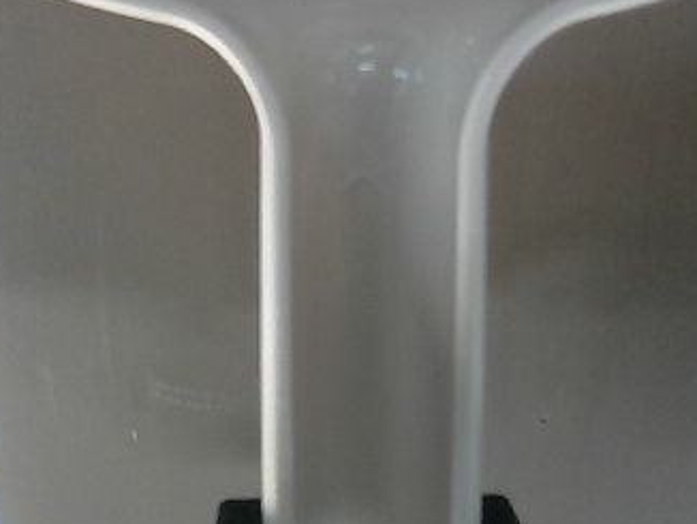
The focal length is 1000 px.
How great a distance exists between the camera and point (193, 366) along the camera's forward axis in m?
0.225

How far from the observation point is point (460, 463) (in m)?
0.154

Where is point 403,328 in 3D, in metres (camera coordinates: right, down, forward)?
(0.008, 0.010, 0.155)

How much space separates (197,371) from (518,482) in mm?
79

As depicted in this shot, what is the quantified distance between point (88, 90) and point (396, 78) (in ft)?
0.272

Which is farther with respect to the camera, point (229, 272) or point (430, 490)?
point (229, 272)

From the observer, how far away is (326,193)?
0.153 metres

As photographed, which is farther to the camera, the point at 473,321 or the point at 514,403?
the point at 514,403

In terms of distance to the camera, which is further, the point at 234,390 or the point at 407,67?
the point at 234,390

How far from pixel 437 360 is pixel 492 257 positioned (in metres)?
0.066

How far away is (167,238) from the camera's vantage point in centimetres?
21.6

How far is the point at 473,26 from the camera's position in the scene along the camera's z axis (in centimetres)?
15.0

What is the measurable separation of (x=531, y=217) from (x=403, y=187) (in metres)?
0.067

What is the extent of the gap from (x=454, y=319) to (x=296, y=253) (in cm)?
2.6

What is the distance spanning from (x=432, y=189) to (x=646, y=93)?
74 mm

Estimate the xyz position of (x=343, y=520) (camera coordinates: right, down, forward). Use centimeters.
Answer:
(-0.1, 4.1, 15.5)

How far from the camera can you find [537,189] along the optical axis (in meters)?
0.212

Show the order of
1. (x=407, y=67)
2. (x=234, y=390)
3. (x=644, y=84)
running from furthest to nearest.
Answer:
(x=234, y=390) > (x=644, y=84) > (x=407, y=67)

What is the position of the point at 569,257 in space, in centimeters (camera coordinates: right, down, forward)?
(4.7, -0.1, 21.6)

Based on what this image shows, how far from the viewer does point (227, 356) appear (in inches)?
8.82

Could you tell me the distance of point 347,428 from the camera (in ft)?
0.508

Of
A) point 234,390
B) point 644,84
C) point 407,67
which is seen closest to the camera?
point 407,67

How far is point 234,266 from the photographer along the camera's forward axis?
0.715 feet
